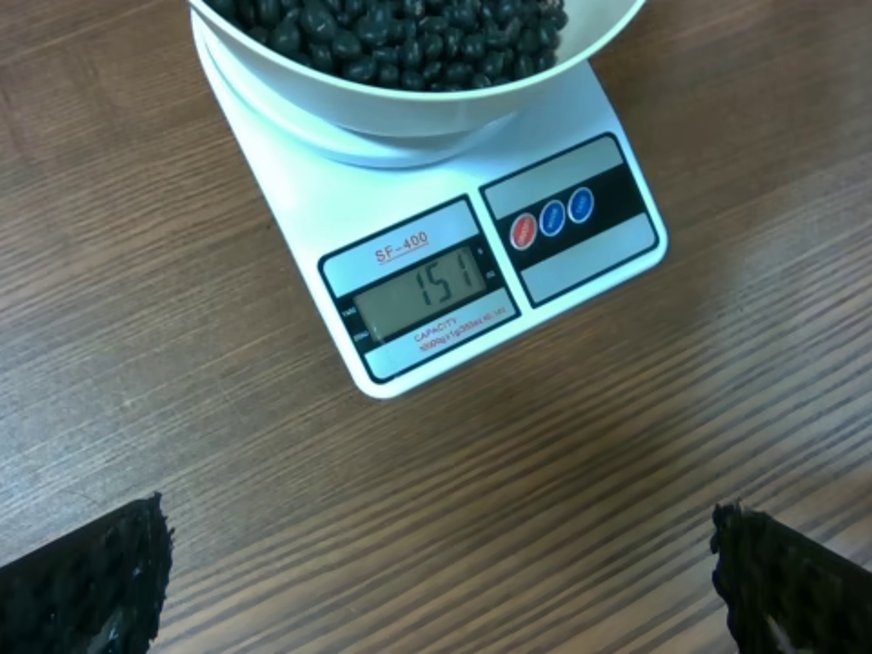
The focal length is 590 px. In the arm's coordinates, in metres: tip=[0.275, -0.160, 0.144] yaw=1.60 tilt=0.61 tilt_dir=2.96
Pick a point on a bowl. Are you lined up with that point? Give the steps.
Bowl: pixel (371, 109)
Spot straight below the gripper: (400, 458)
Error right in the picture ≈ -0.016 m
Error up in the picture ≈ 0.105 m
Picture right, in the arm's axes = (cos(yaw), sin(yaw)) = (cos(1.60), sin(1.60)) = (-0.029, 1.000)
Picture up, in the arm's axes = (-sin(yaw), cos(yaw)) = (-1.000, -0.029)
Move = error right * picture right + error up * picture up = -0.016 * (-0.029, 1.000) + 0.105 * (-1.000, -0.029) = (-0.105, -0.019) m
Goal = tip + move = (0.275, -0.160) + (-0.105, -0.019) = (0.170, -0.179) m
Length of the move = sqrt((-0.105)^2 + (-0.019)^2) = 0.107 m
Lined up (within 0.02 m)? 0.107 >= 0.02, so no
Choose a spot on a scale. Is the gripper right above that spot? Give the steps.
Scale: pixel (464, 233)
Spot straight below the gripper: (400, 458)
Error right in the picture ≈ 0.023 m
Error up in the picture ≈ 0.092 m
Picture right, in the arm's axes = (cos(yaw), sin(yaw)) = (cos(1.60), sin(1.60)) = (-0.029, 1.000)
Picture up, in the arm's axes = (-sin(yaw), cos(yaw)) = (-1.000, -0.029)
Move = error right * picture right + error up * picture up = 0.023 * (-0.029, 1.000) + 0.092 * (-1.000, -0.029) = (-0.093, 0.020) m
Goal = tip + move = (0.275, -0.160) + (-0.093, 0.020) = (0.182, -0.140) m
Length of the move = sqrt((-0.093)^2 + 0.020^2) = 0.095 m
Lined up (within 0.02 m)? 0.095 >= 0.02, so no
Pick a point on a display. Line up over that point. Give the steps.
Display: pixel (440, 282)
Spot straight below the gripper: (400, 458)
Error right in the picture ≈ 0.013 m
Error up in the picture ≈ 0.072 m
Picture right, in the arm's axes = (cos(yaw), sin(yaw)) = (cos(1.60), sin(1.60)) = (-0.029, 1.000)
Picture up, in the arm's axes = (-sin(yaw), cos(yaw)) = (-1.000, -0.029)
Move = error right * picture right + error up * picture up = 0.013 * (-0.029, 1.000) + 0.072 * (-1.000, -0.029) = (-0.072, 0.011) m
Goal = tip + move = (0.275, -0.160) + (-0.072, 0.011) = (0.203, -0.149) m
Length of the move = sqrt((-0.072)^2 + 0.011^2) = 0.073 m
Lined up already (within 0.02 m)? 0.073 >= 0.02, so no
